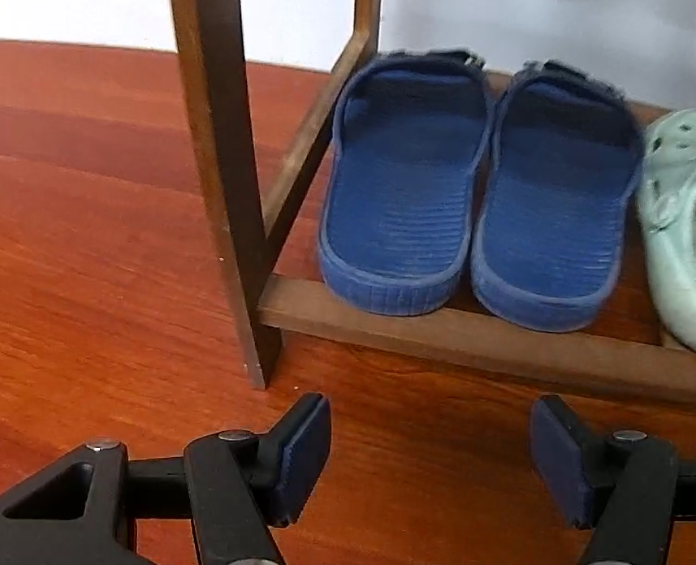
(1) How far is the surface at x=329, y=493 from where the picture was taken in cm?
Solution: About 25.8 centimeters.
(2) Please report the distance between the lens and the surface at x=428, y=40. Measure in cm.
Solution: About 42.6 centimeters.
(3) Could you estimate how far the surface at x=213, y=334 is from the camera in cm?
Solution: About 31.2 centimeters.
